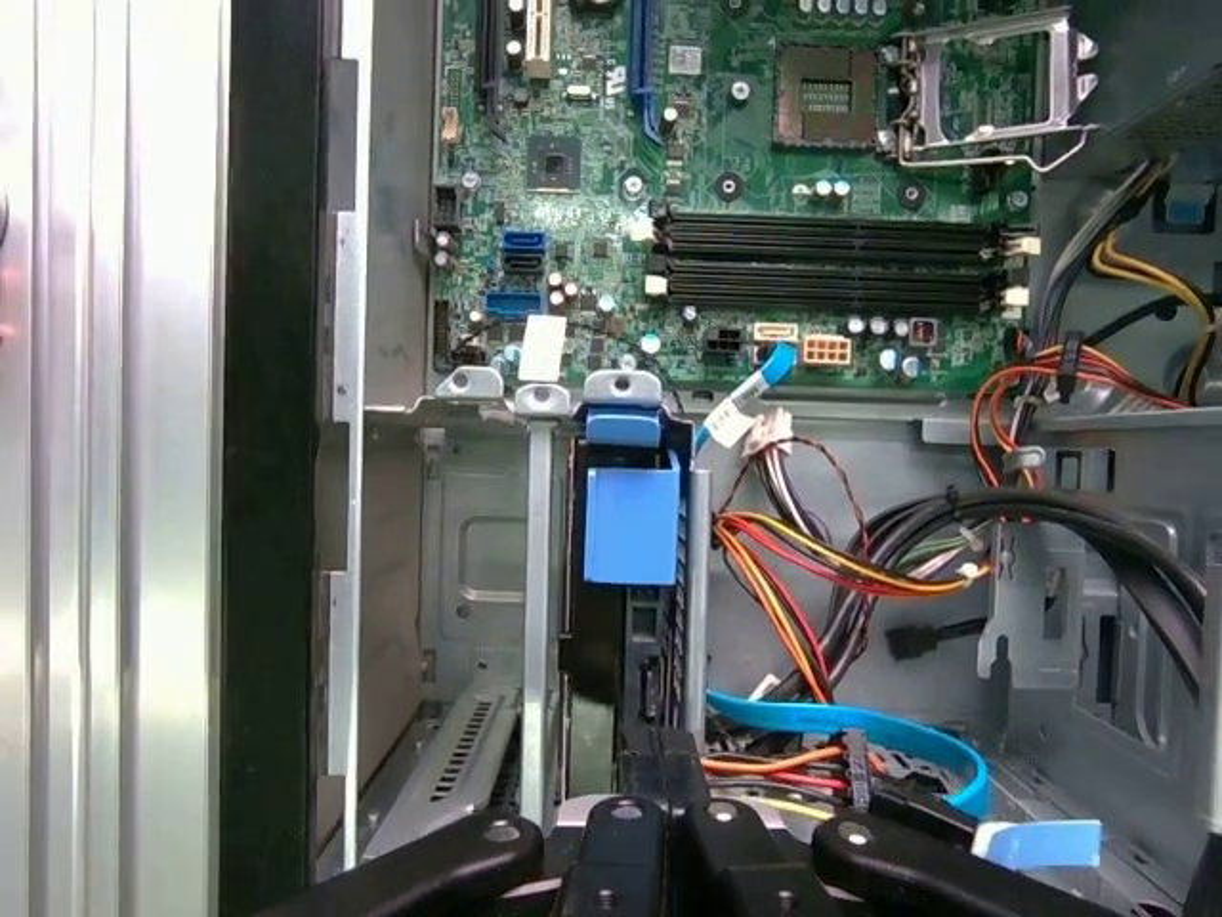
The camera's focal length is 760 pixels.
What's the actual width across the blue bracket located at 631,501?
0.021 meters
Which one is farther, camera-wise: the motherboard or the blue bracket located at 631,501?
The motherboard
